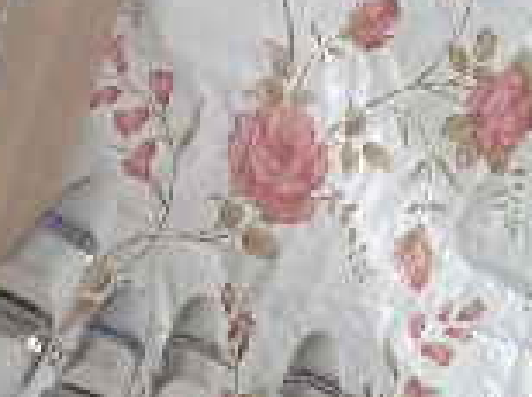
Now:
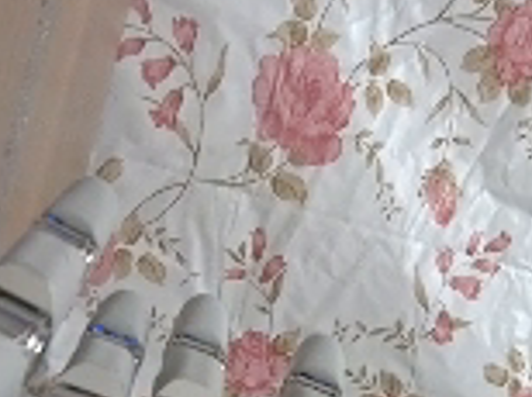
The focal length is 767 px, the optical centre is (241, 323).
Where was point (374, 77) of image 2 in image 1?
[351, 139]
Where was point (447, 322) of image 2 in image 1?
[417, 389]
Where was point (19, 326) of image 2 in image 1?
on the gripper
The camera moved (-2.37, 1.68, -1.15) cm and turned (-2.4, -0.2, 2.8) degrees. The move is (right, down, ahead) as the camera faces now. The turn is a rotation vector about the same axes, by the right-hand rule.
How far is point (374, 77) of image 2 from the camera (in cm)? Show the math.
Match in image 1: (351, 139)
Lens distortion: small, but non-square pixels can throw off triangulation
Depth ≈ 58.6 cm
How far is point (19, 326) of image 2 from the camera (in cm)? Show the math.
Match in image 1: it moves with the camera, so can't triangulate
Depth ≈ 12.5 cm
